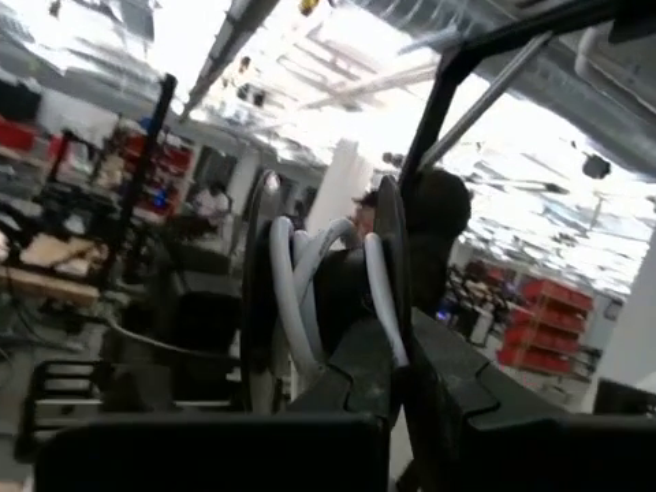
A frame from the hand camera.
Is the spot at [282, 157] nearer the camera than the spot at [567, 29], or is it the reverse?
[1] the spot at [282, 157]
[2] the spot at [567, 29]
2
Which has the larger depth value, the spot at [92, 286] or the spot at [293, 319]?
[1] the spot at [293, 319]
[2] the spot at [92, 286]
2
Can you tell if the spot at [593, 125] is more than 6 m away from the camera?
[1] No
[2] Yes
1
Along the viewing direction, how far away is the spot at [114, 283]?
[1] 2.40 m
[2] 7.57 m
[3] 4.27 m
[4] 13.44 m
1
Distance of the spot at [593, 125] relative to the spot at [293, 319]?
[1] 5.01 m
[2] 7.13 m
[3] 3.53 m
3
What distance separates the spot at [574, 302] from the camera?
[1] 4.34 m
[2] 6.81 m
1
